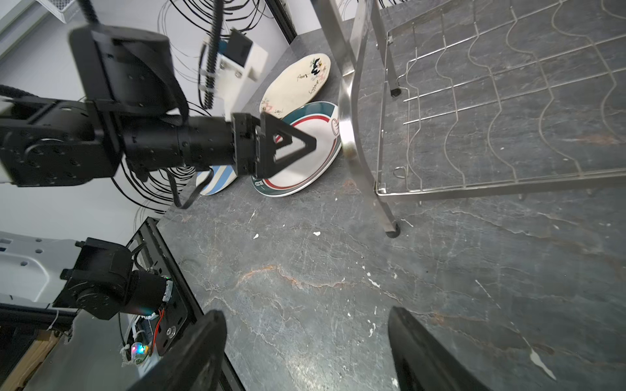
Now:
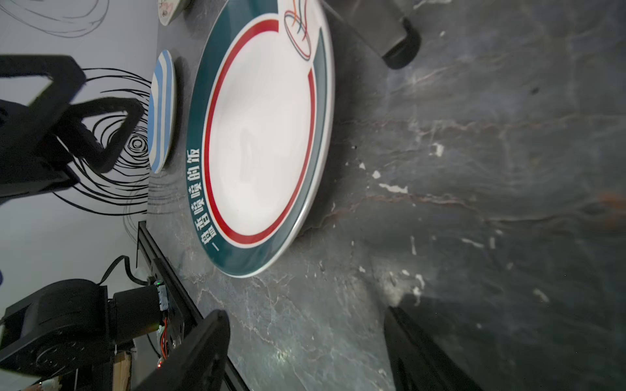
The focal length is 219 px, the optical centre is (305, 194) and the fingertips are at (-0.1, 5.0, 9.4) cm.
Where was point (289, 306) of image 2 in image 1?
[296, 324]
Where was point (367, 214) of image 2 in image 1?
[359, 290]
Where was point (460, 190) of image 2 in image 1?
[398, 294]
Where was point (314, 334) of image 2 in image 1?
[309, 343]
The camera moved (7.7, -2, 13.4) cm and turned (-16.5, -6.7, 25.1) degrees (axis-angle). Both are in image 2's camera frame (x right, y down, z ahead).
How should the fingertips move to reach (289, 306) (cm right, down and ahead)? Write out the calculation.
Same point in image 1: (296, 324)
Lens distortion: small
Without the rotation = (296, 324) rotated by (16.5, 6.7, -25.1) degrees = (358, 240)
Shift in x = 358 - 289 = 69 px
Pixels from centre = 358 - 305 = 53 px
Depth = (focal length * move right - pixels from centre * move ahead) / shift = (219 * 7.7 - 53 * 13.4) / 69 = (1686.3 - 710.2) / 69 = 976.1 / 69 = 14.1 cm
Right of the camera ~ -1.1 cm
Down from the camera ~ 6.9 cm
Offset = (right, down, depth) - fingertips = (-1.1, 6.9, 14.1) - (-0.1, 5.0, 9.4) = (-1.0, 1.9, 4.7) cm
Would closing now pinch that exact spot? no
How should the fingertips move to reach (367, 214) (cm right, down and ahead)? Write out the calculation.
Same point in image 1: (359, 290)
Lens distortion: small, but non-square pixels can throw off triangulation
Depth by eye ~ 10.9 cm
Right of the camera = (x - centre x) * depth / focal length = (367 - 305) * 10.9 / 219 = 3.1 cm
Down from the camera = (y - centre y) * depth / focal length = (214 - 194) * 10.9 / 219 = 1.0 cm
Offset = (right, down, depth) - fingertips = (3.1, 1.0, 10.9) - (-0.1, 5.0, 9.4) = (3.2, -4.0, 1.5) cm
Would closing now pinch that exact spot? no
